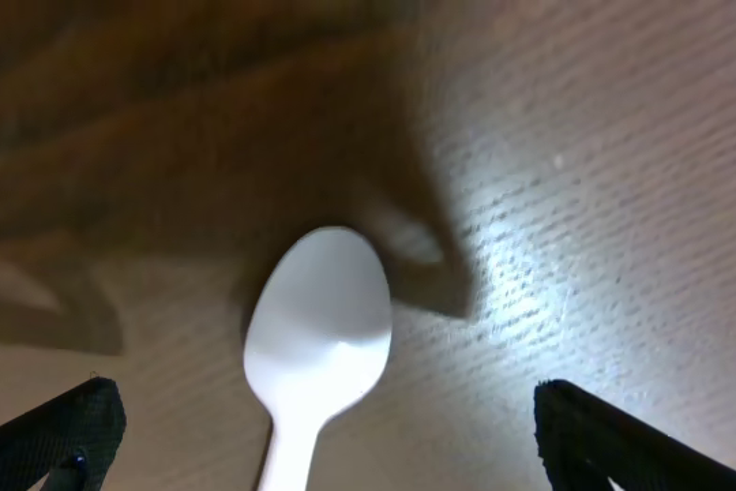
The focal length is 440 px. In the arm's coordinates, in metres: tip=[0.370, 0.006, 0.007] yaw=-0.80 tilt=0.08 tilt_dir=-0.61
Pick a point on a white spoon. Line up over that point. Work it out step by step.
White spoon: at (320, 326)
Going straight down, the gripper lands at: (314, 364)
Error right in the image: about 0.002 m
Error up in the image: about 0.011 m
Image right, in the arm's axes = (cos(yaw), sin(yaw)) = (cos(-0.80), sin(-0.80)) = (0.697, -0.717)
Image up, in the arm's axes = (-sin(yaw), cos(yaw)) = (0.717, 0.697)
Move = error right * image right + error up * image up = 0.002 * (0.697, -0.717) + 0.011 * (0.717, 0.697) = (0.009, 0.006) m
Target = tip + move = (0.370, 0.006) + (0.009, 0.006) = (0.379, 0.012) m
Distance to move = sqrt(0.009^2 + 0.006^2) = 0.011 m
Lined up before moving (within 0.02 m)? 0.011 < 0.02, so yes
